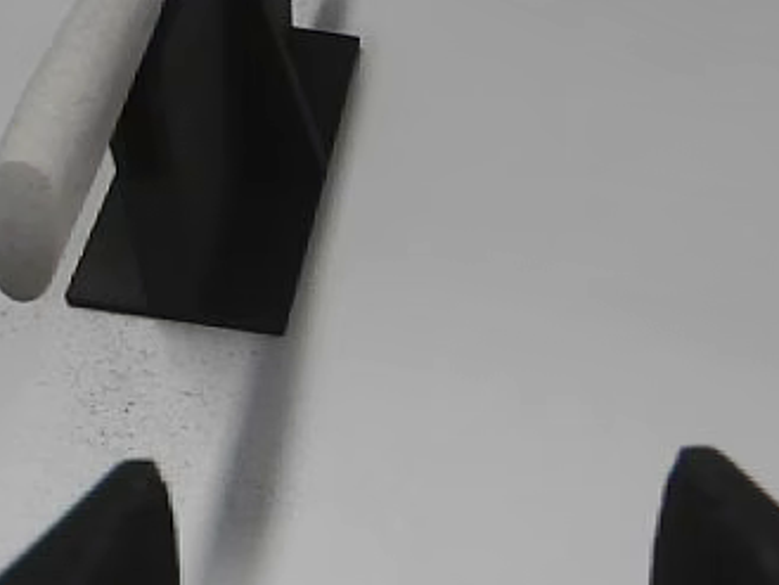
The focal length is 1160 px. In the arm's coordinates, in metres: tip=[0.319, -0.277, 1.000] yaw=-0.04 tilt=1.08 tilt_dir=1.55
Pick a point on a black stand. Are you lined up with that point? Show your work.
Black stand: at (223, 143)
Going straight down, the gripper lands: below the picture
Offset right in the picture: about -0.069 m
Offset up in the picture: about 0.235 m
Picture right, in the arm's axes = (cos(yaw), sin(yaw)) = (cos(-0.04), sin(-0.04)) = (0.999, -0.040)
Picture up, in the arm's axes = (-sin(yaw), cos(yaw)) = (0.040, 0.999)
Move = offset right * picture right + offset up * picture up = -0.069 * (0.999, -0.040) + 0.235 * (0.040, 0.999) = (-0.060, 0.238) m
Goal = tip + move = (0.319, -0.277) + (-0.060, 0.238) = (0.259, -0.039) m
Distance to move = sqrt((-0.060)^2 + 0.238^2) = 0.245 m
Lined up (within 0.02 m)? 0.245 >= 0.02, so no
